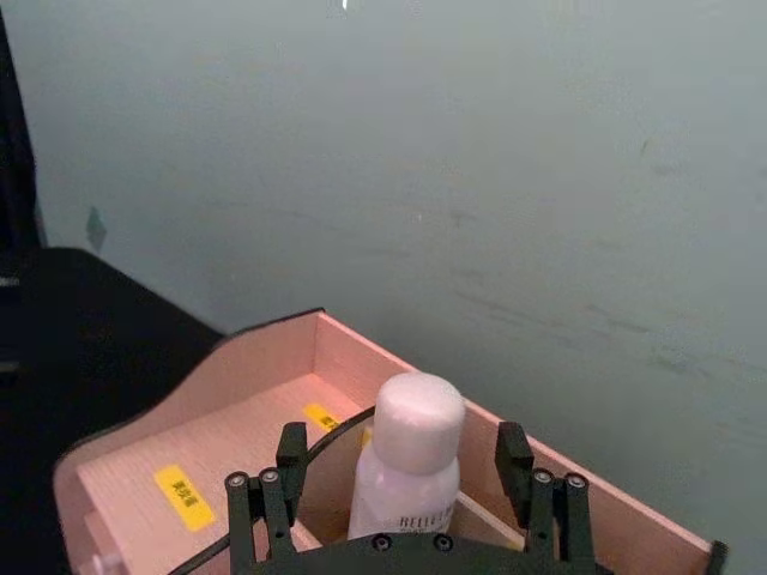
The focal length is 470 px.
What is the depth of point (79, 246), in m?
0.80
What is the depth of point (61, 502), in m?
0.27
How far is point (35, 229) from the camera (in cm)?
85.8
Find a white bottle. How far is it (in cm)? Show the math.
Location: (409, 478)
Edges: (362, 453), (457, 463)
Size in pixels = sqrt((457 - 362)^2 + (463 - 453)^2) = 96 px
Actual size: about 4.0 cm
Depth = focal length * actual size / size in pixels = 470 * 4.0 / 96 = 19.6 cm
